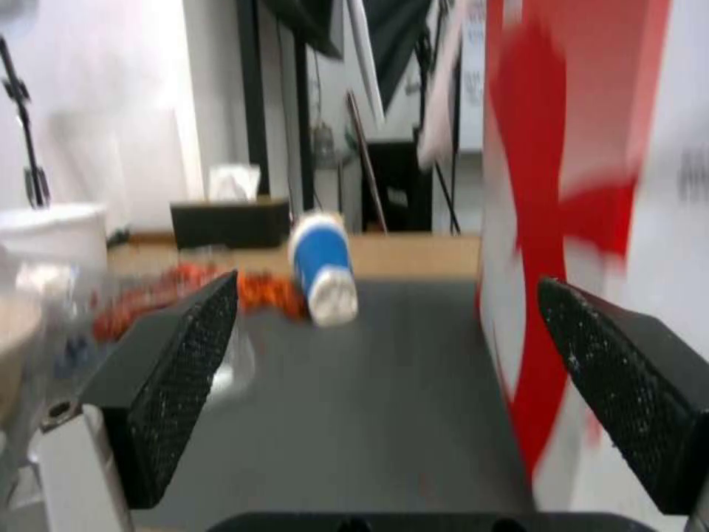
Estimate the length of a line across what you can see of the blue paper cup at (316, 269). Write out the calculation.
True size ≈ 8.1 cm
Opposite edges: (294, 273), (351, 264)
Apparent size = √((351 - 294)² + (273 - 264)²) = 58 px
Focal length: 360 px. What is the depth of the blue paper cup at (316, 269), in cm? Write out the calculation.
Distance = focal length · true size / apparent size = 360 · 8.1 / 58 = 50.3 cm
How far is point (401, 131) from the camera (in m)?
2.741
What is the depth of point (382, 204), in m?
2.819
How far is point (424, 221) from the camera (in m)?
2.366
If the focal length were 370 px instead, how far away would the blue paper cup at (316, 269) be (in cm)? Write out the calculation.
Distance = focal length · true size / apparent size = 370 · 8.1 / 58 = 51.7 cm
